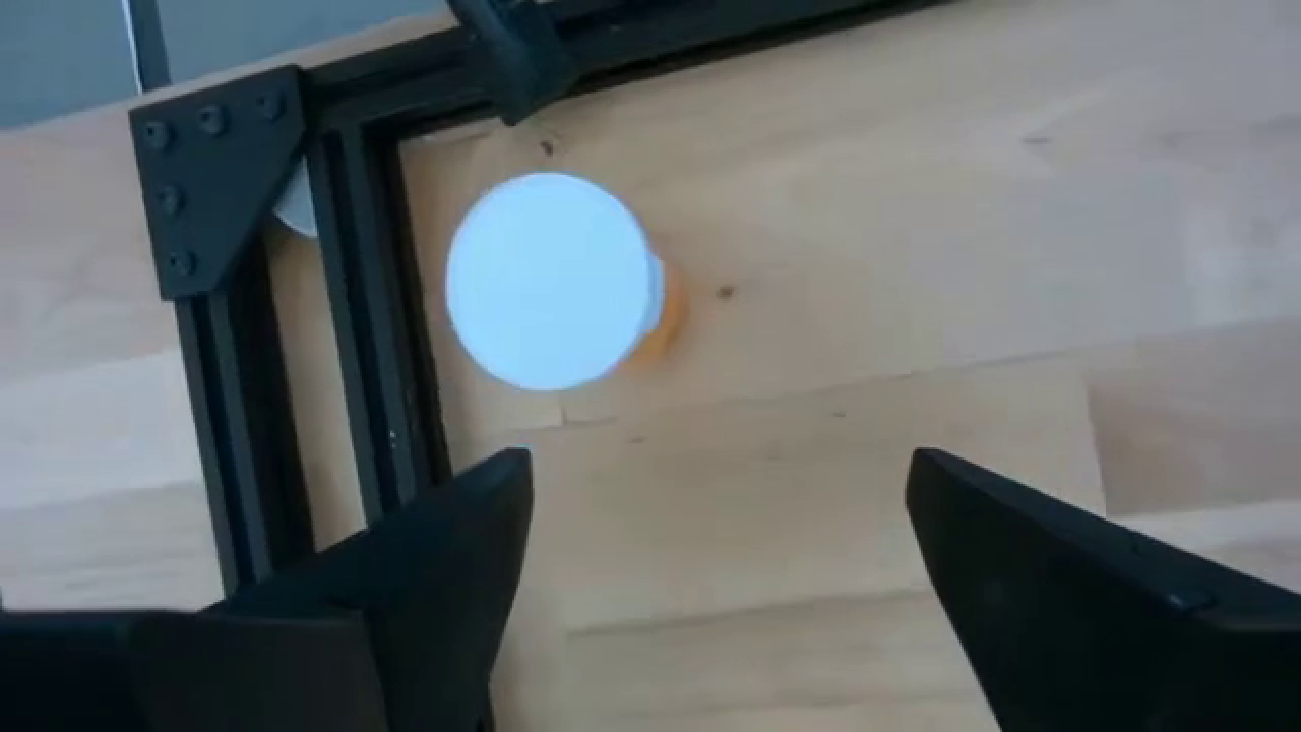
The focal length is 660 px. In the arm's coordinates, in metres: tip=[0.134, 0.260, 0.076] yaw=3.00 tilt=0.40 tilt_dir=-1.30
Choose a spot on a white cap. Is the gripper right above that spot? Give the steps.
White cap: at (551, 281)
Where the gripper would land: (741, 441)
Offset right in the image ≈ -0.035 m
Offset up in the image ≈ 0.038 m
Image right, in the arm's axes = (cos(yaw), sin(yaw)) = (cos(3.00), sin(3.00)) = (-0.990, 0.141)
Image up, in the arm's axes = (-sin(yaw), cos(yaw)) = (-0.141, -0.990)
Move = offset right × image right + offset up × image up = -0.035 × (-0.990, 0.141) + 0.038 × (-0.141, -0.990) = (0.029, -0.043) m
Goal = tip + move = (0.134, 0.260) + (0.029, -0.043) = (0.163, 0.217) m
Length of the move = √(0.029² + (-0.043)²) = 0.052 m
Lined up (within 0.02 m)? 0.052 ≥ 0.02, so no
